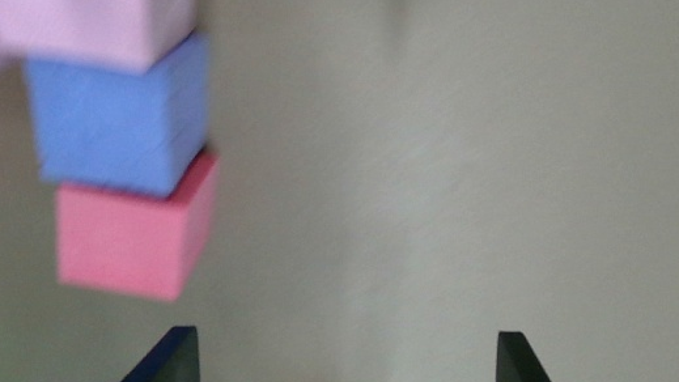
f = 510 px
Query: Is the claim 'the pink block at (122, 243) is not on the right side of the photo' correct?
Result: yes
Query: Would telling the robot to swing its gripper leftward in the camera frame send it away from it or toward it, with respect to the pink block at (122, 243)?
Result: toward it
